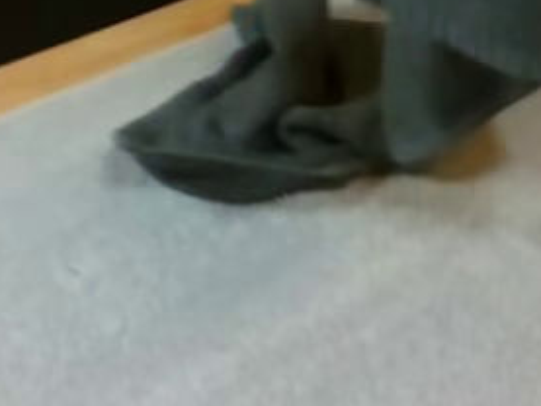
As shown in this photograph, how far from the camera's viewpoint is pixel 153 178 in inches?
24.64

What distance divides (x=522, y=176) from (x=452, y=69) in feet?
0.35

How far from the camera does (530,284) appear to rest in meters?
0.59

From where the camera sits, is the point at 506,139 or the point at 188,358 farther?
the point at 506,139

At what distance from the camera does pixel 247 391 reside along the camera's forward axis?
1.731 ft

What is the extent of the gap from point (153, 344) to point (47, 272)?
0.07 meters

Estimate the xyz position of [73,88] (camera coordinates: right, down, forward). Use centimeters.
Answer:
(-11.0, -6.4, 68.1)

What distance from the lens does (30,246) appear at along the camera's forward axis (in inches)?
22.93

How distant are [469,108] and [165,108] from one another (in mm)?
162

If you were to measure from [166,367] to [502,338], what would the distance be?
159 millimetres

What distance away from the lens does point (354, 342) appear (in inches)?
21.76

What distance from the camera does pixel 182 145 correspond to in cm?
61.2

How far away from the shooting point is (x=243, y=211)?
613 mm

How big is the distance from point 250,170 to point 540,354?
6.75 inches

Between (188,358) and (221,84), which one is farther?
(221,84)

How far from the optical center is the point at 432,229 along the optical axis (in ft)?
2.02

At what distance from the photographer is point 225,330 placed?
55.3 centimetres

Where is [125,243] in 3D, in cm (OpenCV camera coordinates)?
(-7.0, 1.9, 59.0)

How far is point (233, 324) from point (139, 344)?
4.4cm

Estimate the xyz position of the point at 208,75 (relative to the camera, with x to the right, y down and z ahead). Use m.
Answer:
(-0.036, -0.074, 0.691)
